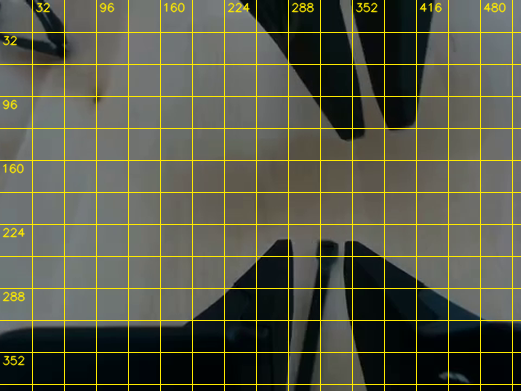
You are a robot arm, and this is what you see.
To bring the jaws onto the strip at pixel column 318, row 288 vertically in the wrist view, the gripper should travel 2.1 cm down.
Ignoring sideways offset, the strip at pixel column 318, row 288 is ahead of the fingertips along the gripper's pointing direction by 1.4 cm.
